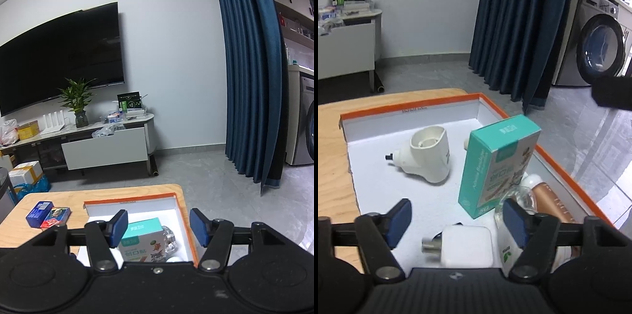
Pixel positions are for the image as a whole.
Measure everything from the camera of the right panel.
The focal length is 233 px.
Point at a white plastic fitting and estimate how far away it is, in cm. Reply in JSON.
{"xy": [427, 157], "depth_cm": 25.1}
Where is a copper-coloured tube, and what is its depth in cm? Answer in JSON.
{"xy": [550, 198], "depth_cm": 25.3}
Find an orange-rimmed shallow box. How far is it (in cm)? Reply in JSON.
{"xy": [409, 107], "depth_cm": 34.0}
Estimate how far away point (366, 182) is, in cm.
27.4
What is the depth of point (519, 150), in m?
0.217
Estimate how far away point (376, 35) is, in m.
1.003
